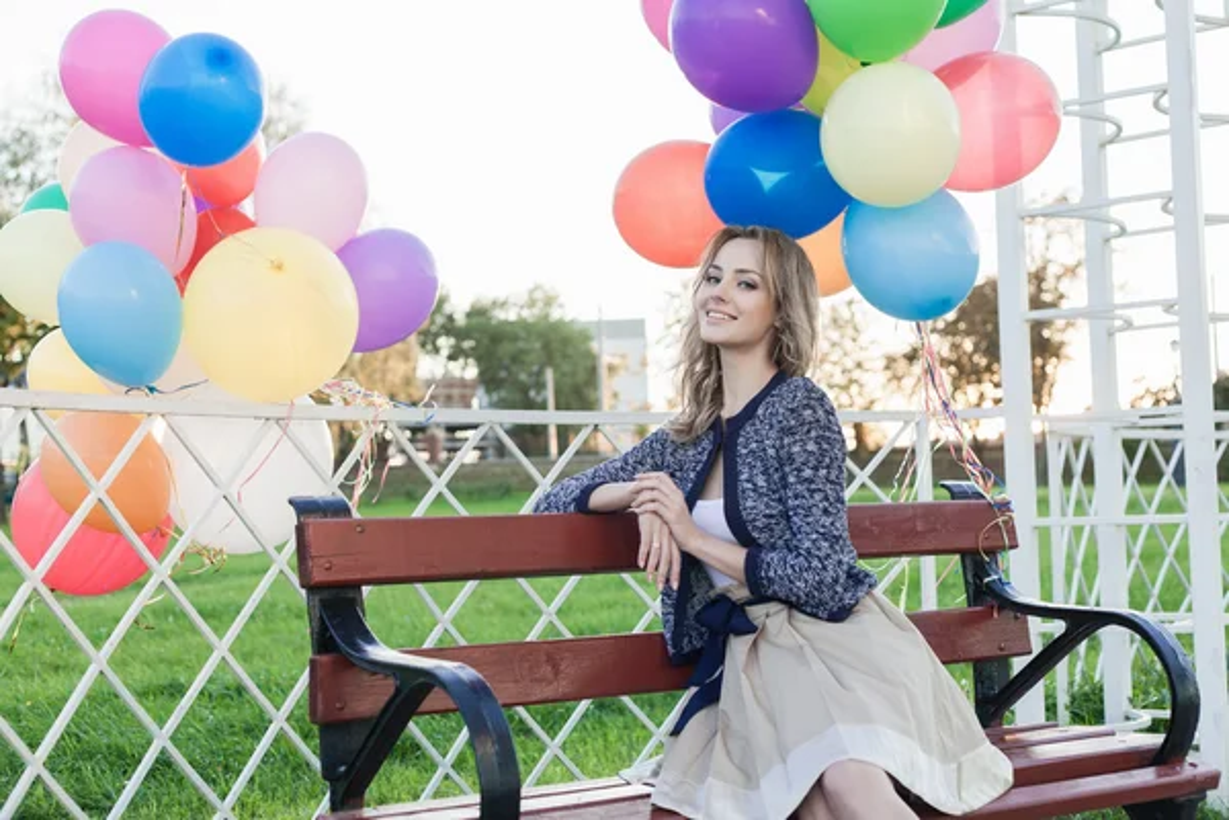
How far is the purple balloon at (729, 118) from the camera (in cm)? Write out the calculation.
Opposite edges: (709, 113), (746, 113)
True size ≈ 9.9 cm
Apparent size = 746 - 709 = 37 px
Focal length ≈ 1400 px
Depth = focal length × true size / apparent size = 1400 × 9.9 / 37 = 374.6 cm
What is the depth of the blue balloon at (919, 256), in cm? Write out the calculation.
Opposite edges: (842, 253), (980, 253)
True size ≈ 31.0 cm
Apparent size = 980 - 842 = 138 px
Depth = focal length × true size / apparent size = 1400 × 31.0 / 138 = 314.5 cm
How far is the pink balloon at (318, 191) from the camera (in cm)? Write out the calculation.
Opposite edges: (261, 168), (367, 205)
True size ≈ 28.7 cm
Apparent size = √((367 - 261)² + (205 - 168)²) = 112 px
Depth = focal length × true size / apparent size = 1400 × 28.7 / 112 = 358.8 cm
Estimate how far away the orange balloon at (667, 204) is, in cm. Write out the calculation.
Opposite edges: (668, 140), (668, 268)
True size ≈ 32.5 cm
Apparent size = 268 - 140 = 128 px
Depth = focal length × true size / apparent size = 1400 × 32.5 / 128 = 355.5 cm
